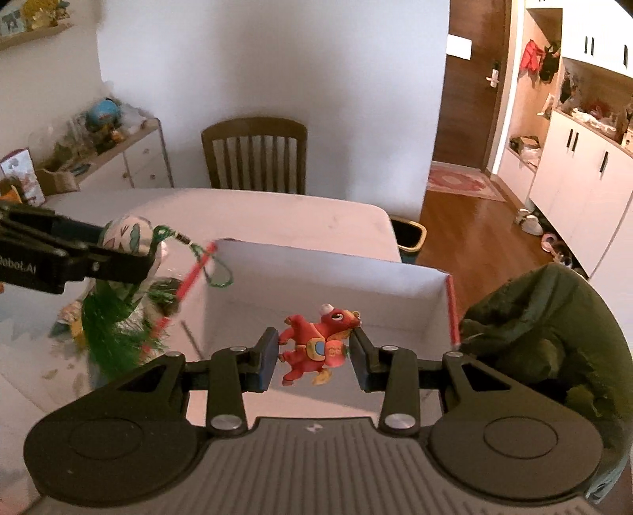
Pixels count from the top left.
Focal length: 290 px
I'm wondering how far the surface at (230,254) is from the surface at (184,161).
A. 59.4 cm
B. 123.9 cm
B.
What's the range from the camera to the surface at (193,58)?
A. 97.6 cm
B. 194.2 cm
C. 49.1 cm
A.
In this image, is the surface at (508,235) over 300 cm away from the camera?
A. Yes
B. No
B.
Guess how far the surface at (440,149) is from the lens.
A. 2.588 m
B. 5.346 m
A.
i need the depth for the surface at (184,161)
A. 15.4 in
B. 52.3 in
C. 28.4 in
B.
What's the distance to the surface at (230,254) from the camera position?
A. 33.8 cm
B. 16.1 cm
A.
